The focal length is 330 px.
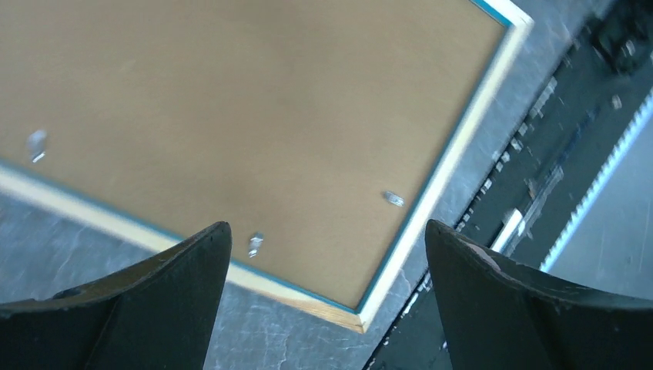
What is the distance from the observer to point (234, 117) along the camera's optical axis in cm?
27.4

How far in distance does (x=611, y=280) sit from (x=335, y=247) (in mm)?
343

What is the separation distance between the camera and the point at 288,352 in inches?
12.79

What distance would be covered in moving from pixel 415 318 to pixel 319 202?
165 millimetres

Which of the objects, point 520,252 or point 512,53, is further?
point 520,252

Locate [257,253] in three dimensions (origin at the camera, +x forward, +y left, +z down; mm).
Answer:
(295, 66, 59)

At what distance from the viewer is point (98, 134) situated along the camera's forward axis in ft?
0.838

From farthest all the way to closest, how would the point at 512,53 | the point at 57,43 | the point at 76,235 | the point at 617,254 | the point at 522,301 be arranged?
the point at 617,254, the point at 512,53, the point at 76,235, the point at 57,43, the point at 522,301

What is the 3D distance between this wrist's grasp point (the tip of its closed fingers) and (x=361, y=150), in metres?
0.162

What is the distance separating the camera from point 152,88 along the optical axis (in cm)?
25.8

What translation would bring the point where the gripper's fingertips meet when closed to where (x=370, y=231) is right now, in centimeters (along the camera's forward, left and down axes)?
(16.5, -3.8, 2.4)

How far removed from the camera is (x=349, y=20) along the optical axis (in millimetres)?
281

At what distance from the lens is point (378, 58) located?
291mm

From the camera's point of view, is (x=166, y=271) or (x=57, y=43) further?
(x=57, y=43)

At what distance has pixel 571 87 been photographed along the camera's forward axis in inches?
13.59

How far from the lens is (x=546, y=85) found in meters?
0.340

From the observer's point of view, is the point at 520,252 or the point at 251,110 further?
the point at 520,252

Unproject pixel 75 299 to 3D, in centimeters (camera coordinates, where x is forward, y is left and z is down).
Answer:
(6.8, 5.3, 2.3)

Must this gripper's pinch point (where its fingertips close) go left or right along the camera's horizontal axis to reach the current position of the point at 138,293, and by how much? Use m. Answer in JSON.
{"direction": "left", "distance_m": 0.043}

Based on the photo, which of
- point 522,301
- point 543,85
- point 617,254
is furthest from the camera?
point 617,254

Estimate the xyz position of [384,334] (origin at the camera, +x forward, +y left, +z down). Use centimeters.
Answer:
(34.5, -5.5, 15.5)

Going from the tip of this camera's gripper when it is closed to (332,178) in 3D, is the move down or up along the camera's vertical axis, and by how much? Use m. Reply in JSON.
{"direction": "up", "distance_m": 0.025}

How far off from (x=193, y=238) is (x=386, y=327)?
0.280 m

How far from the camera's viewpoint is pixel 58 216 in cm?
26.6

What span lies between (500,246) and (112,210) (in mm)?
370

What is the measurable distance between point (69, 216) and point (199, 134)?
12.4cm

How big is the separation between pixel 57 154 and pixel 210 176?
11.3 cm
